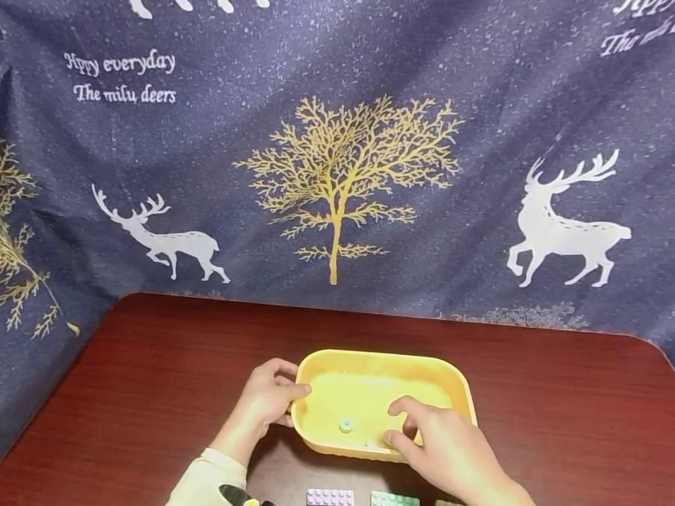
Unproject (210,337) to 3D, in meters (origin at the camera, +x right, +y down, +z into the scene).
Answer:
(-0.240, 0.178, 0.725)

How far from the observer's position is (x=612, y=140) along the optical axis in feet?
1.77

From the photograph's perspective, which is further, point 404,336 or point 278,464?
point 404,336

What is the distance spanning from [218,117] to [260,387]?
1.225 ft

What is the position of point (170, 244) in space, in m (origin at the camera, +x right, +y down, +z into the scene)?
(-0.286, -0.018, 0.661)

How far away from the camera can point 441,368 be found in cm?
59.0

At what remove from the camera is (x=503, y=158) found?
20.54 inches

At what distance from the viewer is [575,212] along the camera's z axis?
60.1 cm

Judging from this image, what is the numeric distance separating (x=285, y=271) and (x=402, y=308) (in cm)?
23.9

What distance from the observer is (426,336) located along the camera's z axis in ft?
2.46

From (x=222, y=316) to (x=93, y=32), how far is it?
0.55m

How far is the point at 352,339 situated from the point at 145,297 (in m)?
0.44

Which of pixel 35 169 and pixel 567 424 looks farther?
pixel 567 424

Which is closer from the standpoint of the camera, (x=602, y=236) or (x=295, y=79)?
(x=295, y=79)

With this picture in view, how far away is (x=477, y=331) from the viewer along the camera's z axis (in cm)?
76.1

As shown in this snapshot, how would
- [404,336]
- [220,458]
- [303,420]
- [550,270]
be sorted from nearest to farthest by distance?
[220,458] < [303,420] < [550,270] < [404,336]

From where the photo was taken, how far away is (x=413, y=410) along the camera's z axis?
1.580 ft

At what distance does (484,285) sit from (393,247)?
0.19 m

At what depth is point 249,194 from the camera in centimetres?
56.5

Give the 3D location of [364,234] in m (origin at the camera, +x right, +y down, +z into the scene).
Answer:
(0.038, -0.031, 0.617)

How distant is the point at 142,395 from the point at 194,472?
257 millimetres

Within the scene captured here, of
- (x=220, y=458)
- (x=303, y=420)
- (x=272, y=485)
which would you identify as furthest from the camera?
(x=303, y=420)

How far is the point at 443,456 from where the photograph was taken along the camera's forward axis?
43.6 cm
